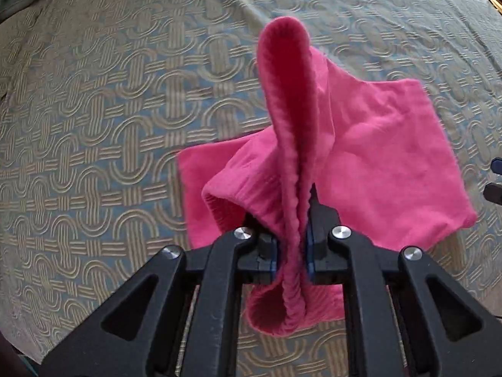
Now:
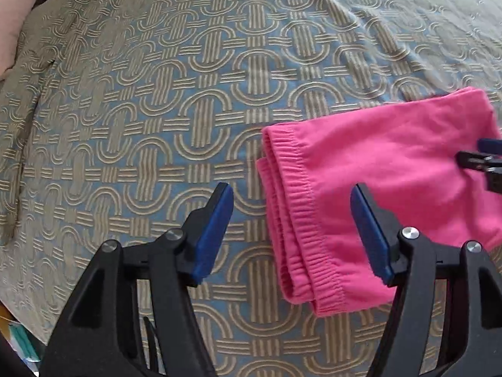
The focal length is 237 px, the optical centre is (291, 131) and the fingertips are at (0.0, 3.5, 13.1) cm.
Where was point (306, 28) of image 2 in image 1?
[221, 42]
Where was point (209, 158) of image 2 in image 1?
[139, 181]
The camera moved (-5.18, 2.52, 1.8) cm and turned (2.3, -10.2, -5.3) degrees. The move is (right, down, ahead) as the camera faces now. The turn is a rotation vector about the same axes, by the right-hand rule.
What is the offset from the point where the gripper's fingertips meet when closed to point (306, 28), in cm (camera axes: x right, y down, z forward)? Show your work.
In image 1: (221, 42)
Lens distortion: too large to triangulate
Depth: about 31.4 cm
Right of the camera: about 2.1 cm
Down from the camera: about -14.6 cm
Offset = (right, down, depth) - fingertips = (2.1, -14.6, 31.4) - (0.0, 3.5, 13.1) = (2.1, -18.1, 18.3) cm
Would closing now pinch that exact spot? no
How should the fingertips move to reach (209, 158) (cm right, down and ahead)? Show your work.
In image 1: (139, 181)
Lens distortion: too large to triangulate
Depth: about 22.9 cm
Right of the camera: about -8.2 cm
Down from the camera: about 2.7 cm
Offset = (right, down, depth) - fingertips = (-8.2, 2.7, 22.9) - (0.0, 3.5, 13.1) = (-8.2, -0.8, 9.8) cm
Would closing now pinch that exact spot? no
